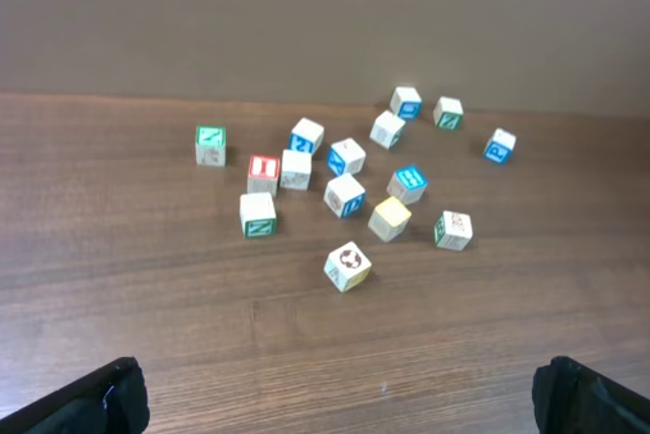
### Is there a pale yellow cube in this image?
yep

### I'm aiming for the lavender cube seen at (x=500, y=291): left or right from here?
I can't spot any lavender cube.

